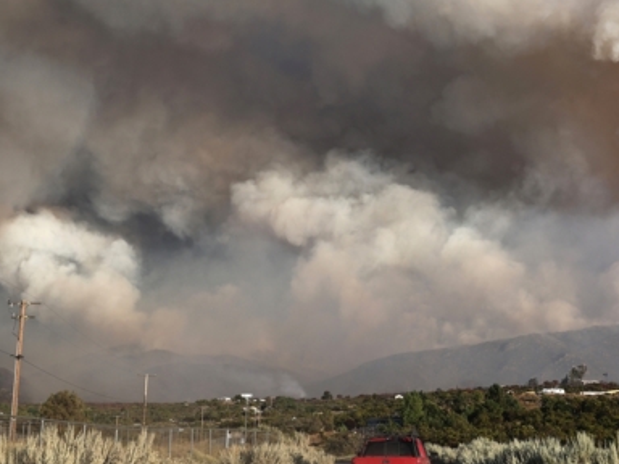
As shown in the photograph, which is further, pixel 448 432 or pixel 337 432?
pixel 337 432

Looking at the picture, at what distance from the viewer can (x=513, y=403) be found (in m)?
70.0

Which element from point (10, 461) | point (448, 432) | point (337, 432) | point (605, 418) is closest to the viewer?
point (10, 461)

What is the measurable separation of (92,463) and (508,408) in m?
58.7

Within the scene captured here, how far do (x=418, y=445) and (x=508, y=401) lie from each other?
177ft

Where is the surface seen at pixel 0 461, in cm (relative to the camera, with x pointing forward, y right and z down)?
(1086, -371, 278)

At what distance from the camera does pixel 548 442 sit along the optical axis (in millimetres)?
23015

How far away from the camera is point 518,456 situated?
22.5m

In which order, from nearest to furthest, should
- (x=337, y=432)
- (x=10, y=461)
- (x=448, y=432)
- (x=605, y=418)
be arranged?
(x=10, y=461) < (x=605, y=418) < (x=448, y=432) < (x=337, y=432)

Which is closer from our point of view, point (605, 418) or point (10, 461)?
point (10, 461)

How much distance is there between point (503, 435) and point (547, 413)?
12.3 meters

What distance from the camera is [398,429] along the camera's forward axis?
58665 mm

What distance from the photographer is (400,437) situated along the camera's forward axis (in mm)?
20411

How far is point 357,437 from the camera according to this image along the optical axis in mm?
61112

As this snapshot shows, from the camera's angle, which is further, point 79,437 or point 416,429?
point 416,429

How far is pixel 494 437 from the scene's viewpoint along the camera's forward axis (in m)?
43.3

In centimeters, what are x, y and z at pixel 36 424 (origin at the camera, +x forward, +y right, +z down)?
(4299, -1306, 926)

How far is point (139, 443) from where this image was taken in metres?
14.4

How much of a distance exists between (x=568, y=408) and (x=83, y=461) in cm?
5173

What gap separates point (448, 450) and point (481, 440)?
4877mm

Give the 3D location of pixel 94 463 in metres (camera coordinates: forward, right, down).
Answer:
(11.53, -2.77, 3.00)

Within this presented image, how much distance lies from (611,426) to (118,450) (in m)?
33.7

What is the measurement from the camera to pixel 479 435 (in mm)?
46606
